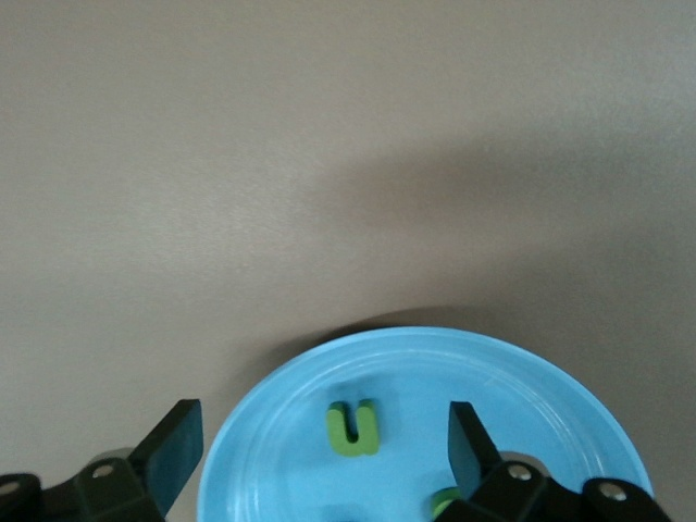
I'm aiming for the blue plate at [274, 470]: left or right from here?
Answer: left
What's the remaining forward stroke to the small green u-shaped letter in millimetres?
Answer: 26
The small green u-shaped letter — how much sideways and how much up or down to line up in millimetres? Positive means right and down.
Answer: [8, 21]
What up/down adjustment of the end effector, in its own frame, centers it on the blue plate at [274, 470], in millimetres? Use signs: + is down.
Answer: 42
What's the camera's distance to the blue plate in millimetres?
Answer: 206
